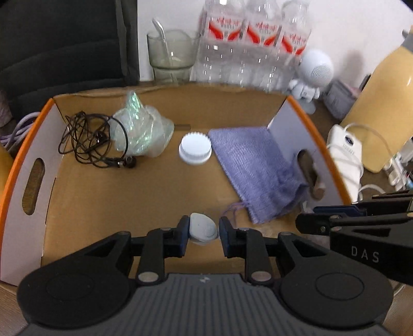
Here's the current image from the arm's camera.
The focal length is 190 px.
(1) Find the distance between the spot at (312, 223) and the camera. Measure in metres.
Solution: 0.147 metres
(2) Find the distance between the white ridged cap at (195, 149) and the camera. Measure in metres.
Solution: 0.229 metres
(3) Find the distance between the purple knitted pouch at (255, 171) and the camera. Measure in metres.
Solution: 0.222 metres
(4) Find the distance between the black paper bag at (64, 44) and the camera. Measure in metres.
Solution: 0.160 metres
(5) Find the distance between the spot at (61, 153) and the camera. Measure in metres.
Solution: 0.200 metres
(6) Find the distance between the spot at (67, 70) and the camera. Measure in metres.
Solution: 0.194 metres
